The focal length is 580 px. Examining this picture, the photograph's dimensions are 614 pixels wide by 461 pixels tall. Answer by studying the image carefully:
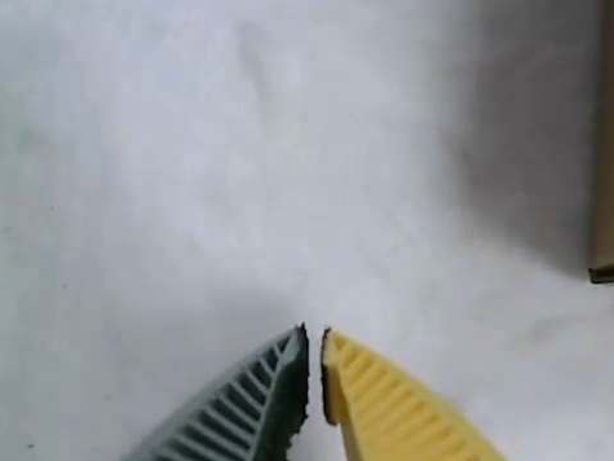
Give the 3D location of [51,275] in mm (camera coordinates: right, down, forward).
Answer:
(-64, 11, 151)

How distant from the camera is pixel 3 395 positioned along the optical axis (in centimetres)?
14.8

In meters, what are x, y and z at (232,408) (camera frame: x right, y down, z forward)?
(-0.013, 0.031, 0.102)

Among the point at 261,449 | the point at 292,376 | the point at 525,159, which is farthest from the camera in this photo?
the point at 525,159

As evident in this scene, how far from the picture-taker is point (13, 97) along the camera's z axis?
0.16m

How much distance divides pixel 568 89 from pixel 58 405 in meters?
0.14

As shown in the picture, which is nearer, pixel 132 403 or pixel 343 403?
pixel 343 403

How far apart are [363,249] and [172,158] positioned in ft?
0.18

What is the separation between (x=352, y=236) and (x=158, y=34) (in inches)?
2.91

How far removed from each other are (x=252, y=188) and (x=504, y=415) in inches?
3.16

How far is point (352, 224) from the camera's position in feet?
0.46

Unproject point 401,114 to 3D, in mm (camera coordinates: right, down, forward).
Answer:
(23, -29, 144)

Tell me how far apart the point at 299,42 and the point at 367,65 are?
1.9cm

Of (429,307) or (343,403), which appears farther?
(429,307)

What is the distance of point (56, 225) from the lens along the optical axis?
0.15m

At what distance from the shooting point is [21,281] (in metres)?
0.15

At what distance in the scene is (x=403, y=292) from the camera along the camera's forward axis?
0.14m

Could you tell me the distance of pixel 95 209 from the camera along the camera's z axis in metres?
0.15

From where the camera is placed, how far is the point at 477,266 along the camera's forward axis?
5.31 inches

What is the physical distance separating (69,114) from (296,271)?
7.3cm

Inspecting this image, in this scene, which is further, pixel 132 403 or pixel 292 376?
pixel 132 403

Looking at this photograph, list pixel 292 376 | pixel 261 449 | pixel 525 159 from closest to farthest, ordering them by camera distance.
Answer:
pixel 261 449 < pixel 292 376 < pixel 525 159

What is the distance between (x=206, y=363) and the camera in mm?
142
